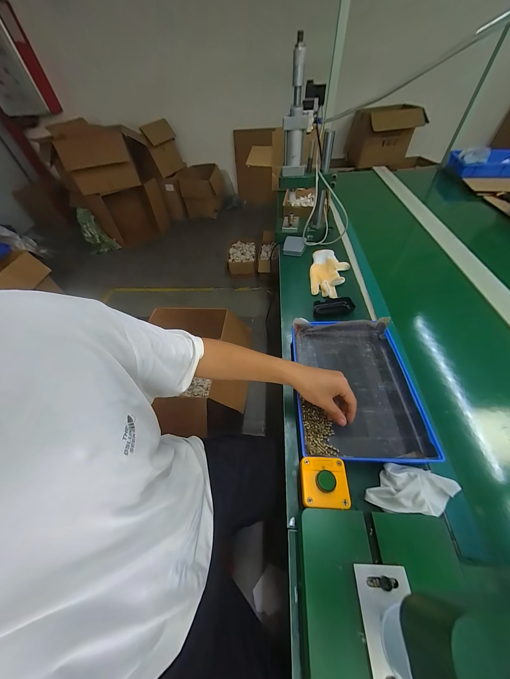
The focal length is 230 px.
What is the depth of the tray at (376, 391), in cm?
49.1
